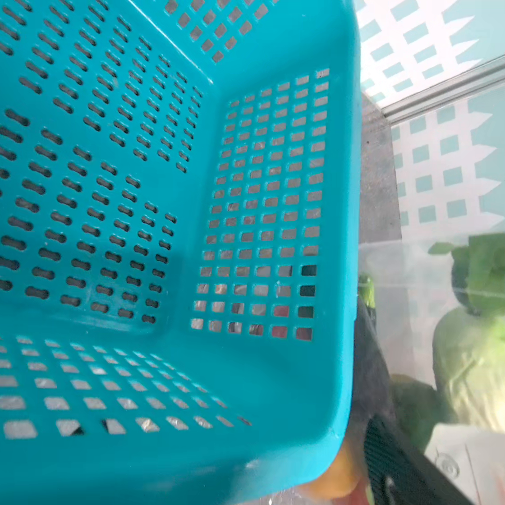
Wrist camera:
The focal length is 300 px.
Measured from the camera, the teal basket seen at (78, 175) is 16.2 centimeters away.
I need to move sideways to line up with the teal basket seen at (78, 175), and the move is 8.2 centimeters left.
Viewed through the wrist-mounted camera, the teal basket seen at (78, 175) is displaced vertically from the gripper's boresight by 5.3 centimeters up.
